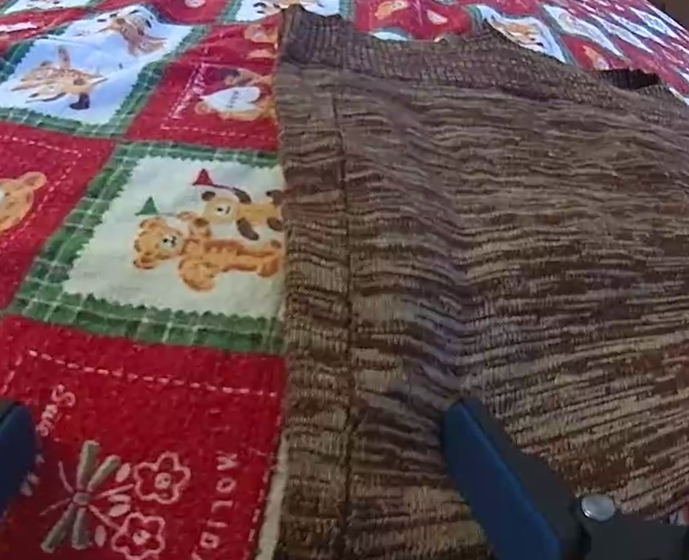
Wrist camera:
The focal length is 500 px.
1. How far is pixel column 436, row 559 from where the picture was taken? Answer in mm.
90
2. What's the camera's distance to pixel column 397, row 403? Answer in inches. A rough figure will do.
4
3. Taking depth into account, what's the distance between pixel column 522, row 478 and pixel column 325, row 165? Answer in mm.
114
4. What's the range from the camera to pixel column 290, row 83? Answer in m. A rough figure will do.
0.19
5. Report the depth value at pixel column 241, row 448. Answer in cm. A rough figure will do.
11
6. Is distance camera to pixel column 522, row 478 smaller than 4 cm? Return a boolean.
false
